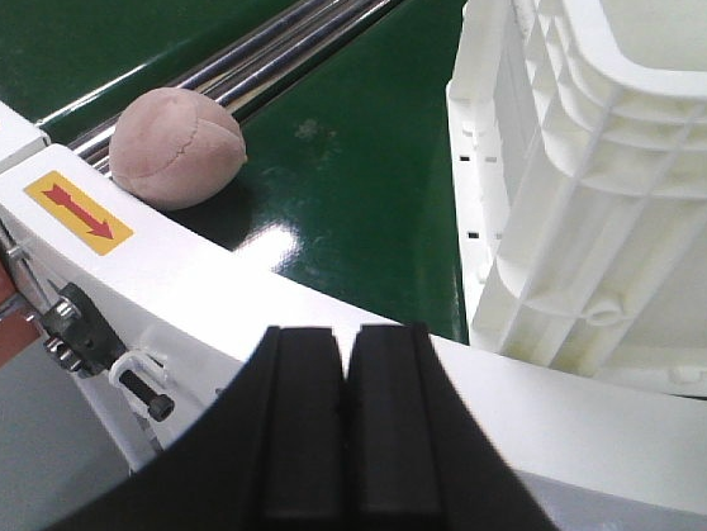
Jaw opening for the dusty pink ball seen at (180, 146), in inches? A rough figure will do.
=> 3 in.
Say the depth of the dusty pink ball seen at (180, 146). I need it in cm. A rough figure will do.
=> 40 cm.
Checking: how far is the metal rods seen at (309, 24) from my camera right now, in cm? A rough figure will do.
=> 61 cm.
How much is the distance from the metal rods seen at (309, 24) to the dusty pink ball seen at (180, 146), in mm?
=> 261 mm.
